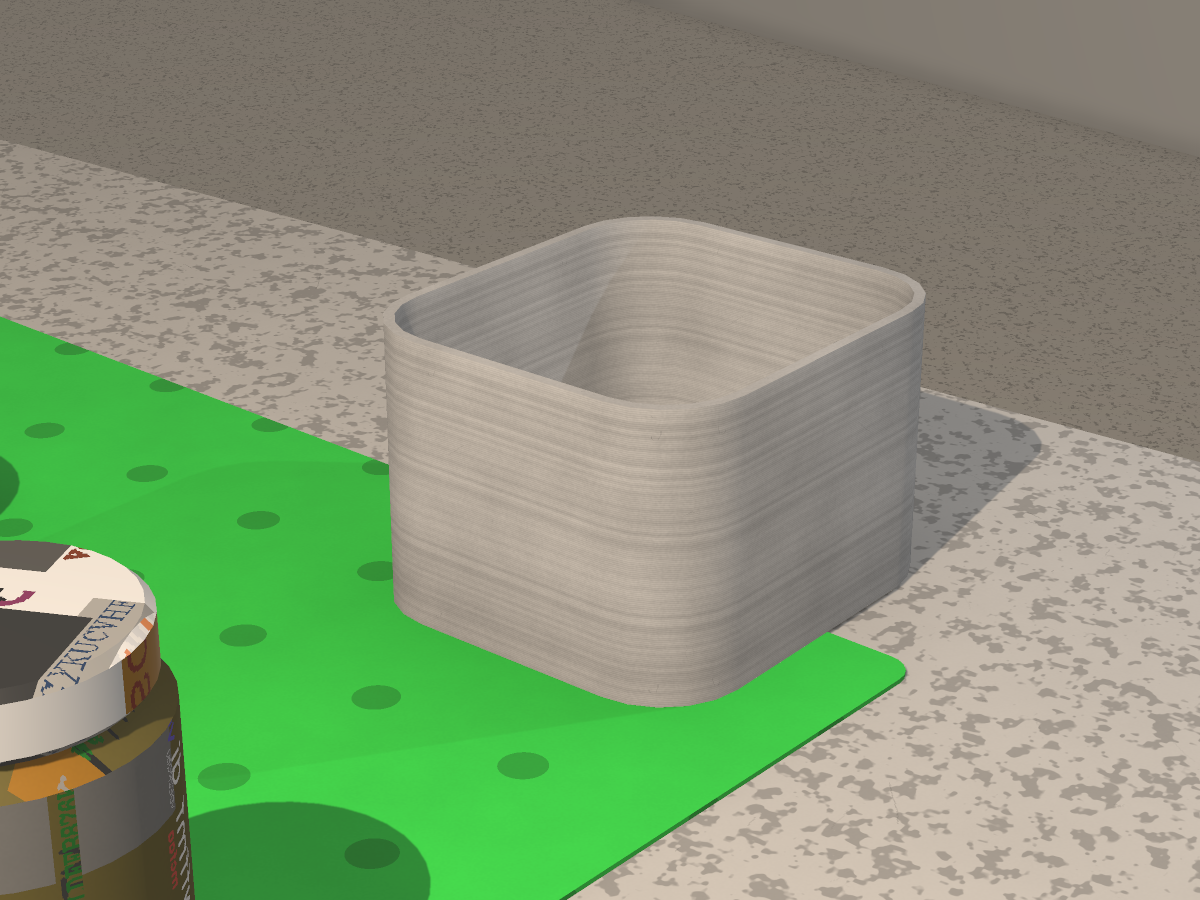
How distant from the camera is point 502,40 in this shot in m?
4.160

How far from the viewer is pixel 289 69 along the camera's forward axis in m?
3.985

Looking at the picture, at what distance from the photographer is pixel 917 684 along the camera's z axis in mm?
650

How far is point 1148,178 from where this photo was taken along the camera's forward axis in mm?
3445

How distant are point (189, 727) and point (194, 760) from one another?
17mm

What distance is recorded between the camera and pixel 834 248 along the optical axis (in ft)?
10.391

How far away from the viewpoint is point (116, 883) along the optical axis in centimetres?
43.6

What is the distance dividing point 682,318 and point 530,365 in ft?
0.177

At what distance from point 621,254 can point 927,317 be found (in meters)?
2.232

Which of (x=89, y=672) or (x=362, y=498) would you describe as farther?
(x=362, y=498)

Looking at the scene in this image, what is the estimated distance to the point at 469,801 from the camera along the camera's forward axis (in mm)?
593

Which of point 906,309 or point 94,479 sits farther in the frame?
point 94,479

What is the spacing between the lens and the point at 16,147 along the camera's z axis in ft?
3.615

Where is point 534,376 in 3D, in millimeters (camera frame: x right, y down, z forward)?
(-17, -19, 621)

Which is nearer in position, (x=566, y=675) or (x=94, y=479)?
(x=566, y=675)

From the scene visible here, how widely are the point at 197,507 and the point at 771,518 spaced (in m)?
0.203

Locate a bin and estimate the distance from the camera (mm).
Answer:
[652, 495], 611 mm

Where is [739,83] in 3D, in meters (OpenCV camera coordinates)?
(0.224, -0.588, 3.907)
